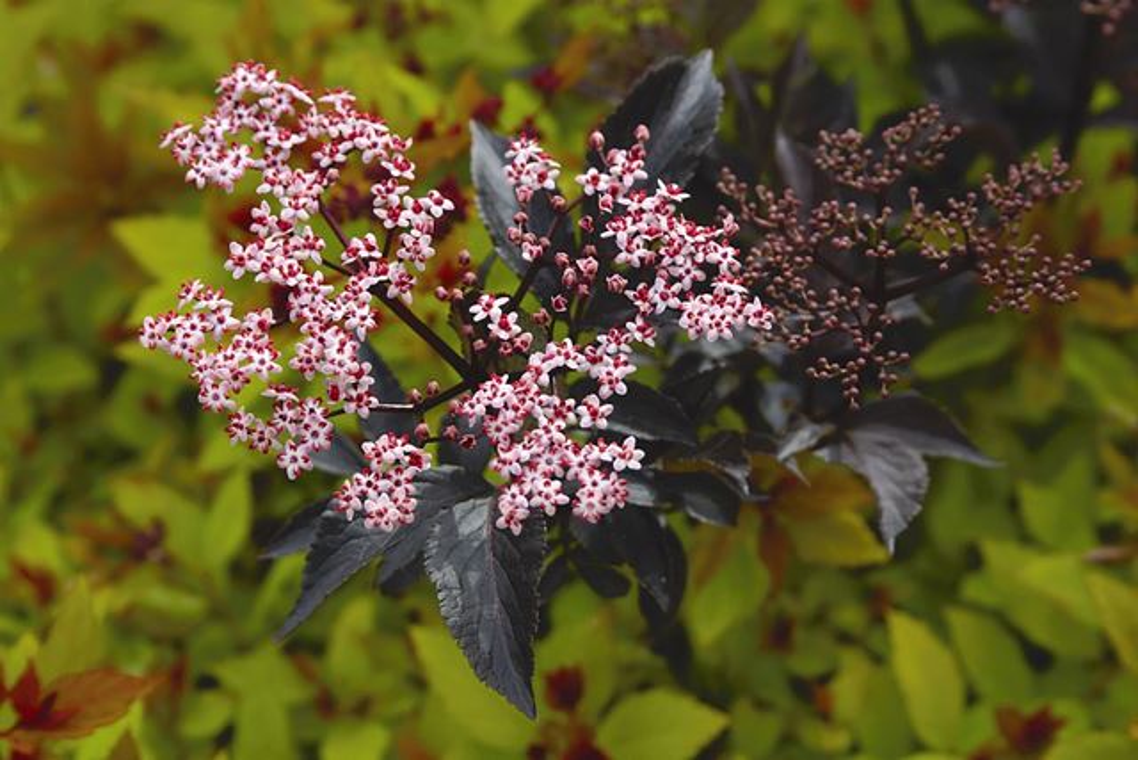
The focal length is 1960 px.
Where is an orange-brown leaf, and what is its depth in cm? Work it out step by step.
Position in the image: (84, 703)
Edge pixels: (13, 735), (157, 679)
Size in pixels = √((157 - 13)² + (735 - 679)²) = 155 px
Physical size ≈ 5.0 cm
Distance from the camera = focal length · physical size / size in pixels = 1960 · 5.0 / 155 = 63.2 cm
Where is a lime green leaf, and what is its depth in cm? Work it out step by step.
Position in the image: (927, 680)
Edge pixels: (902, 613), (950, 748)
Size in pixels = √((950 - 902)² + (748 - 613)²) = 143 px
Physical size ≈ 5.3 cm
Distance from the camera = focal length · physical size / size in pixels = 1960 · 5.3 / 143 = 72.6 cm
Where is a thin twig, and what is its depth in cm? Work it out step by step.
Position in the image: (406, 312)
Edge pixels: (320, 203), (468, 378)
Size in pixels = √((468 - 320)² + (378 - 203)²) = 229 px
Physical size ≈ 6.7 cm
Distance from the camera = focal length · physical size / size in pixels = 1960 · 6.7 / 229 = 57.3 cm
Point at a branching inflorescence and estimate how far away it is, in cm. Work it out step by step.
Position in the image: (386, 278)
Edge pixels: (232, 257), (765, 326)
Size in pixels = √((765 - 232)² + (326 - 257)²) = 537 px
Physical size ≈ 15.4 cm
Distance from the camera = focal length · physical size / size in pixels = 1960 · 15.4 / 537 = 56.2 cm
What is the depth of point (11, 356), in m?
0.922
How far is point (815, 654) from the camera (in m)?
0.776
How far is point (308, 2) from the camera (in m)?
0.934
